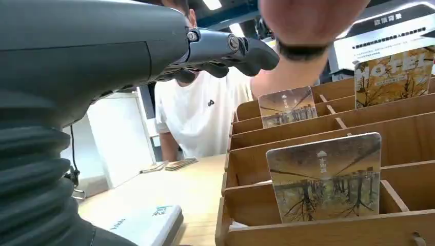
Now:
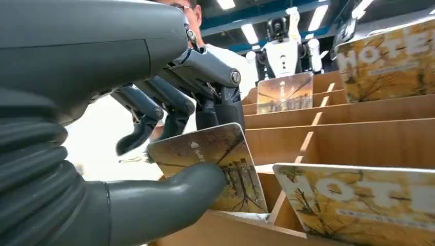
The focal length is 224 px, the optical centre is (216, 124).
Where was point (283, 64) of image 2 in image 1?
hidden
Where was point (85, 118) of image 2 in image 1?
[104, 133]
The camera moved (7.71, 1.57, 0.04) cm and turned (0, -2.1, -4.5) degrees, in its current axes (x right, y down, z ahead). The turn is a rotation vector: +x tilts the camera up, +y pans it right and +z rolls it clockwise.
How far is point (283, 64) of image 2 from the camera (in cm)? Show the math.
Same point in image 1: hidden, so can't triangulate
Depth by eye ≈ 197.1 cm
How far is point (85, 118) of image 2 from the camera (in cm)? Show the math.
Same point in image 1: (104, 133)
Lens distortion: small
Without the rotation = (104, 133) rotated by (0, 2.1, 4.5) degrees = (114, 125)
Disparity in x = 114 − 85 = 29 px
Pixels from centre = 114 − 216 = -102 px
Depth = (focal length × move right − pixels from centre × move ahead) / disparity = (224 × 7.71 − (-102) × 0.04) / 29 = (1727.04 − (-4.08)) / 29 = 1731.12 / 29 = 59.7 cm
